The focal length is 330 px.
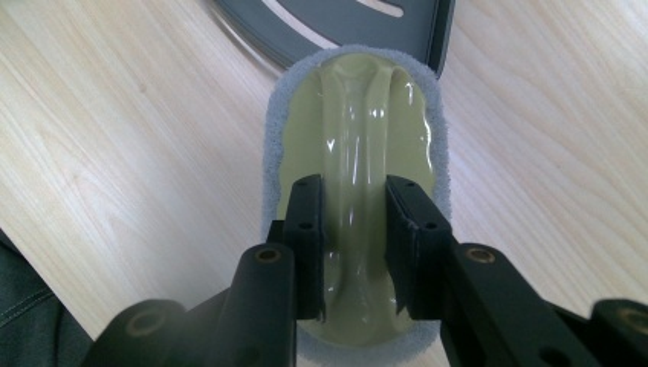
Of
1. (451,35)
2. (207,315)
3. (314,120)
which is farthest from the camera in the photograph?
(451,35)

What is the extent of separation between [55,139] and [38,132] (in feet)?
0.045

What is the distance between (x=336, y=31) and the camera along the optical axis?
9.16 inches

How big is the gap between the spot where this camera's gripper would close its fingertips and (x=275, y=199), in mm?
32

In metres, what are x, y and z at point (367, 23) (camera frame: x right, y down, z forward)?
(0.031, -0.111, 0.231)

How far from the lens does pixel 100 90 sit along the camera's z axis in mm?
241

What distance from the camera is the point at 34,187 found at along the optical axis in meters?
0.246

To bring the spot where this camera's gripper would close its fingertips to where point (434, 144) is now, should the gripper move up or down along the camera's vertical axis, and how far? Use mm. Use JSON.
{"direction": "up", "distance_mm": 21}

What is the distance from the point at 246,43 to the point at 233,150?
0.251ft

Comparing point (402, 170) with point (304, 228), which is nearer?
point (304, 228)

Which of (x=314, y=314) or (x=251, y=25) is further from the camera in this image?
(x=251, y=25)

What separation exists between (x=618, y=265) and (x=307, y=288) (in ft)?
0.886

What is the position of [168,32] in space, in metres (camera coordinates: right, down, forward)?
(-0.111, -0.108, 0.237)

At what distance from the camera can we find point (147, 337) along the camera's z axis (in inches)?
2.15

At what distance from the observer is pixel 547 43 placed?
0.754ft

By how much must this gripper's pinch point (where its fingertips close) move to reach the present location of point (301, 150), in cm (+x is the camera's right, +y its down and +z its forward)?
(-1.6, -1.8, 0.3)

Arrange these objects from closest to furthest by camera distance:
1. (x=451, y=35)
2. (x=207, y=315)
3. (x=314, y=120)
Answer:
1. (x=207, y=315)
2. (x=314, y=120)
3. (x=451, y=35)

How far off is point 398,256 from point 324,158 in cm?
3.6

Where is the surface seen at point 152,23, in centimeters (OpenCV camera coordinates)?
(-12.3, -11.5, 23.7)

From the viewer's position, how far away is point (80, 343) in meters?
0.315

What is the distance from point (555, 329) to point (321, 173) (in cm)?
7.2

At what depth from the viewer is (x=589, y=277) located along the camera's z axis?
23.9cm

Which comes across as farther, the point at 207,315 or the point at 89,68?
the point at 89,68

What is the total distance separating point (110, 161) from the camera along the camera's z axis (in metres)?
0.243

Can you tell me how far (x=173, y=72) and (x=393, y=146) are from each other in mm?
195

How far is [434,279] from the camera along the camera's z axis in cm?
7.7

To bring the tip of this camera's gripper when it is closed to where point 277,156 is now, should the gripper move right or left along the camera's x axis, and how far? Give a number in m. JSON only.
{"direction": "left", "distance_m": 0.026}
